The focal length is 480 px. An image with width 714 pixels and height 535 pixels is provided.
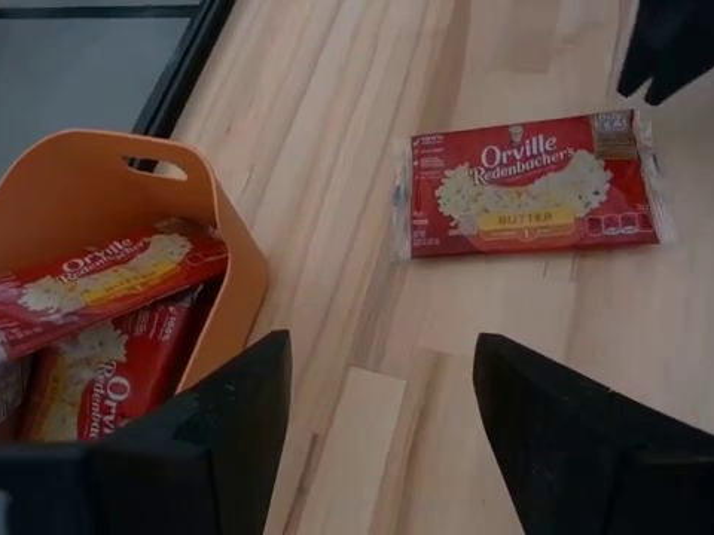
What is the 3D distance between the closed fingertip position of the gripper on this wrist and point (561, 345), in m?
0.239

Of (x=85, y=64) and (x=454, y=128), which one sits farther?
(x=85, y=64)

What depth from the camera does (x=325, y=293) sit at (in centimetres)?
36.7

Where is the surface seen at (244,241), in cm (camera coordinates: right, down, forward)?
(-7.8, -1.8, 33.3)

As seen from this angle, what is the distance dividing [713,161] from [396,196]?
0.219m

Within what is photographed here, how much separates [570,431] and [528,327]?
0.872 ft

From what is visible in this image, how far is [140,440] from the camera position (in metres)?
0.059

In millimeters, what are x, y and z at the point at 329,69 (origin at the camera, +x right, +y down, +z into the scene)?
(-26, -188, 455)

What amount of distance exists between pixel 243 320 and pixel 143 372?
0.077 m

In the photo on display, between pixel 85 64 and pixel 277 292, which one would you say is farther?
pixel 85 64

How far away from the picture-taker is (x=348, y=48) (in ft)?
1.506

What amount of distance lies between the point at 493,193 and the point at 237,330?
0.213 metres

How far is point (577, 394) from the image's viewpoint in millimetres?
74

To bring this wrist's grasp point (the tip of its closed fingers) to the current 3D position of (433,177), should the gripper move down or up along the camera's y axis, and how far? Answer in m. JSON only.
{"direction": "up", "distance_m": 0.090}

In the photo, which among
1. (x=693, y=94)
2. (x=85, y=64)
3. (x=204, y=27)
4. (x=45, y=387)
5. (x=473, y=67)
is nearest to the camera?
(x=45, y=387)

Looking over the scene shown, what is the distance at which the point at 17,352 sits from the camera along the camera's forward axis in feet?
0.849

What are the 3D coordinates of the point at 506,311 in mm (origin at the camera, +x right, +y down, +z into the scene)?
(101, 30, 329)

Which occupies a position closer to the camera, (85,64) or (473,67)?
(473,67)

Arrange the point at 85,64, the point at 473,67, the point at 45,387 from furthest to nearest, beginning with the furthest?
the point at 85,64, the point at 473,67, the point at 45,387

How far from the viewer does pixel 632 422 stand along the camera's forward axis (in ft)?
0.215

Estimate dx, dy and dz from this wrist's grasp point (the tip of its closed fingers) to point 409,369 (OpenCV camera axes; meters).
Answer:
(0.028, 0.050, 0.220)

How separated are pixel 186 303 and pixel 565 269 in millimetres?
257

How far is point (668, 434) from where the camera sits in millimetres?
62

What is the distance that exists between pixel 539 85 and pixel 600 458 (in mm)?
387

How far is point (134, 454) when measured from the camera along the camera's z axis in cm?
4.1

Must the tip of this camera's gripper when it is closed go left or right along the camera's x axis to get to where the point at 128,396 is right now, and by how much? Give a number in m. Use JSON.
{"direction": "left", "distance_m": 0.150}

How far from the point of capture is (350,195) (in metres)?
0.394
